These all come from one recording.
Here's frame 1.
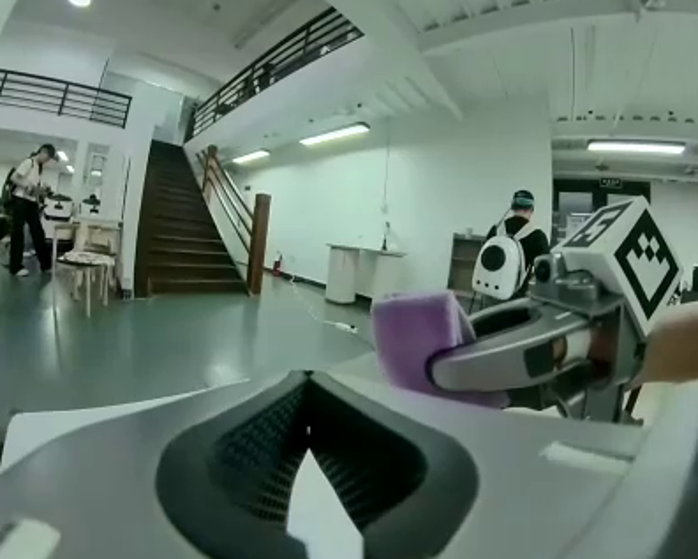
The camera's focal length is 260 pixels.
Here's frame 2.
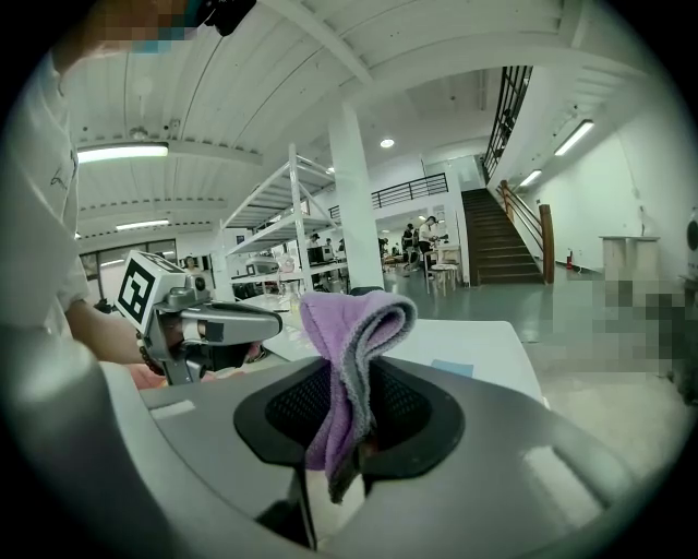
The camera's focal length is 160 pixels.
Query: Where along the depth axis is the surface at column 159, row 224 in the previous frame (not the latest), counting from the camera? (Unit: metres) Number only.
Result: 2.97
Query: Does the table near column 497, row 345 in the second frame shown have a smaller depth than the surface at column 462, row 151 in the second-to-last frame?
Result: yes
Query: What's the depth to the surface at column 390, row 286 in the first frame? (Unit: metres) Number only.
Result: 2.94
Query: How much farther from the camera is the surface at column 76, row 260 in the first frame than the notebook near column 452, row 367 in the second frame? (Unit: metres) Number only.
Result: 0.84
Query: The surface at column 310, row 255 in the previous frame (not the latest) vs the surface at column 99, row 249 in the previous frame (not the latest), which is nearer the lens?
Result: surface at column 99, row 249 in the previous frame (not the latest)
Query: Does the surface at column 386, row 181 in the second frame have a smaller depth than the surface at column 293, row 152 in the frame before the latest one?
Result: no
